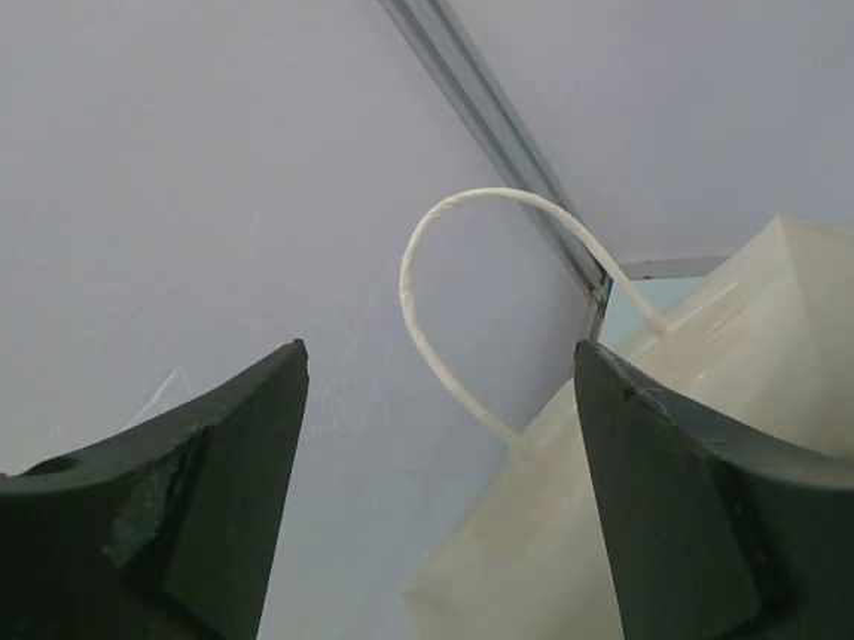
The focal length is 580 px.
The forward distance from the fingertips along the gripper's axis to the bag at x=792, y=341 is 6.0 centimetres.
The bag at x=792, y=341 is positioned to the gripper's right.
